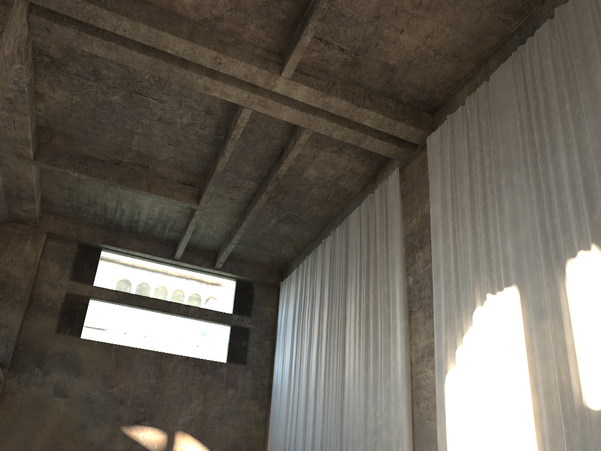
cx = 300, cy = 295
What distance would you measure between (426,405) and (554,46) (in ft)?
20.8

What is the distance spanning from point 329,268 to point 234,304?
5.01m

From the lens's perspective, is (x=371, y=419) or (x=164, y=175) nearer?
(x=371, y=419)

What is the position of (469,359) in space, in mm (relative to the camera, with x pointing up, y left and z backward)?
(-1043, -2769, -8434)

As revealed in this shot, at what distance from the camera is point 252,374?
58.4 ft

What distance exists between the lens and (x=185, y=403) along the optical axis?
1656cm

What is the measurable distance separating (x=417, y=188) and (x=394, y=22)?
344 centimetres

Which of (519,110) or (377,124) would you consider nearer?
(519,110)

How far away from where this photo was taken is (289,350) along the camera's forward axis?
1642 centimetres

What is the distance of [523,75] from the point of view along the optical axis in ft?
28.4

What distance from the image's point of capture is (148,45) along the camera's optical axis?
9.88 meters

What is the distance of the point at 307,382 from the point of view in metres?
14.4

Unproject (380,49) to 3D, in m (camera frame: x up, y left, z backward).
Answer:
(4.75, -1.54, -9.97)

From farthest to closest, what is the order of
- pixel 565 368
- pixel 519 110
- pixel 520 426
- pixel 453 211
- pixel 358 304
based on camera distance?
pixel 358 304
pixel 453 211
pixel 519 110
pixel 520 426
pixel 565 368

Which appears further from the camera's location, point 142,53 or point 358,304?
point 358,304

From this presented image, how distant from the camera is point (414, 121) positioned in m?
11.2

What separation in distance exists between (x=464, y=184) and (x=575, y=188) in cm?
265

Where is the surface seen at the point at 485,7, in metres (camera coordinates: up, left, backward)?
(5.03, -3.24, -9.02)

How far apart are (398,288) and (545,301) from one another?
3949 millimetres

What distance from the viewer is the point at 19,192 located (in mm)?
14456

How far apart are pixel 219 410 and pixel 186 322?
29.5 meters

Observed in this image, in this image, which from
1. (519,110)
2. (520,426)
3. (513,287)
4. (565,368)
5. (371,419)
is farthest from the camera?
(371,419)

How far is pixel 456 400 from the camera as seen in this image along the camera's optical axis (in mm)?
8611
